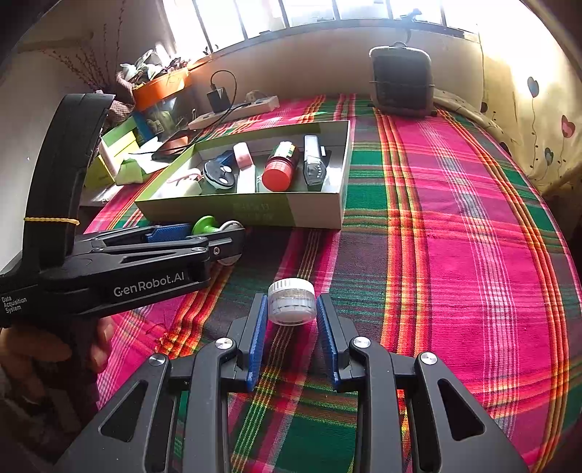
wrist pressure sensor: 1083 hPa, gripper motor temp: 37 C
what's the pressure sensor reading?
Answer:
The pressure sensor reads 1083 hPa.
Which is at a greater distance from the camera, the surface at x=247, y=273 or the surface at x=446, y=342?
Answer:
The surface at x=247, y=273
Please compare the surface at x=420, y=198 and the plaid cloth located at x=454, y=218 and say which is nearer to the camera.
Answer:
The plaid cloth located at x=454, y=218
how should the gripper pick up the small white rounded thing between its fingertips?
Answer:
gently, from both sides
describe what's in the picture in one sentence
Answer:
A black gripper reaches over a table with a colorful striped cloth, with a small white rounded object near its fingertips and an open box of assorted items behind it.
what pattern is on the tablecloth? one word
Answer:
striped
